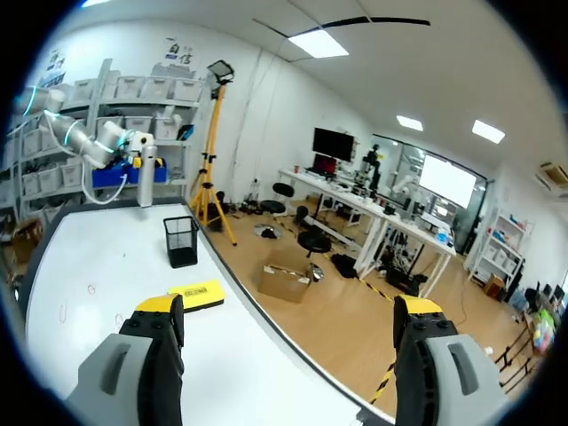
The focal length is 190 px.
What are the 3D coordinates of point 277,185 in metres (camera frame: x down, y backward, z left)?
(-0.399, -2.309, 0.141)

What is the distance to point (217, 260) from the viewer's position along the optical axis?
0.452m

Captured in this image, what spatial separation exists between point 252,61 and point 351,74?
165.8 cm

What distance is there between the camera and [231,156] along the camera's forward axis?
257.9 centimetres

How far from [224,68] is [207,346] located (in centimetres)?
187.1

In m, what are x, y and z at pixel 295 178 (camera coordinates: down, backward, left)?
(-0.490, -2.366, -0.093)

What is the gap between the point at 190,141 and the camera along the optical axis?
1.654 metres

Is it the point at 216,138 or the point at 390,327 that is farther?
the point at 216,138

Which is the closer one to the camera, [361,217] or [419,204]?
[419,204]

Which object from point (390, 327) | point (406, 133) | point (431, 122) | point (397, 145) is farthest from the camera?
point (397, 145)

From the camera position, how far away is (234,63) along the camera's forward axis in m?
1.898

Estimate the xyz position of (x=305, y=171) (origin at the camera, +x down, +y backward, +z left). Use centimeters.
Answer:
(-65.7, -265.1, -24.7)

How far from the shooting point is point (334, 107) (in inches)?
143.26

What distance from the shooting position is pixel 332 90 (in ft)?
11.061

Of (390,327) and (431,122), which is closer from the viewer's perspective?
(390,327)

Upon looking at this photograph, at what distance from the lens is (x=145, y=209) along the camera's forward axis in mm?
569

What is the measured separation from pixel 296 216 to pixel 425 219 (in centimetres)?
130.1

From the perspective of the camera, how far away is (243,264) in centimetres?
165.9

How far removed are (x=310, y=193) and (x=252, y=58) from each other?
3.002 metres

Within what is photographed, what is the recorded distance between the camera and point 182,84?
1.261 m

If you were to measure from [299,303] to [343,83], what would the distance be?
378.1 centimetres

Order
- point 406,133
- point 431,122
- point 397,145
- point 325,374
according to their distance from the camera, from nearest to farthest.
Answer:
point 325,374, point 431,122, point 406,133, point 397,145

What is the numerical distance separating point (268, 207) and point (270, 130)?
1507 mm
